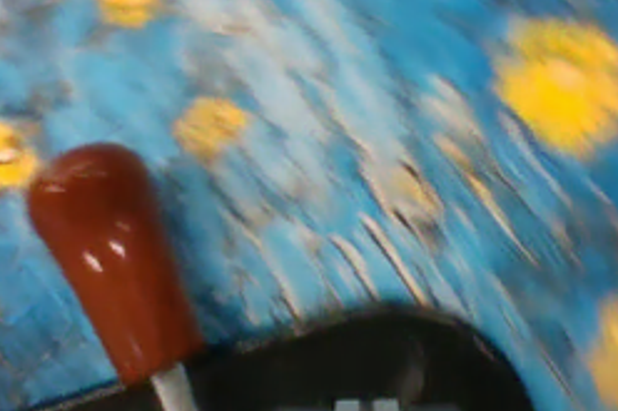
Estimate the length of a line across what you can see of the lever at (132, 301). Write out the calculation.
Real span: about 3.0 cm
Opposite edges: (88, 318), (181, 283)
Apparent span = sqrt((181 - 88)^2 + (318 - 283)^2) = 99 px
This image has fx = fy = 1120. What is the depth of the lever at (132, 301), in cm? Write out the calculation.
Distance from the camera = focal length * real span / apparent span = 1120 * 3.0 / 99 = 33.9 cm
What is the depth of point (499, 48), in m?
0.387
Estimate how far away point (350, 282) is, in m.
0.388
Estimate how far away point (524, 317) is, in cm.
38.5
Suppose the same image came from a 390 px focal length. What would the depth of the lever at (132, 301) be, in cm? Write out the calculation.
Distance from the camera = focal length * real span / apparent span = 390 * 3.0 / 99 = 11.8 cm
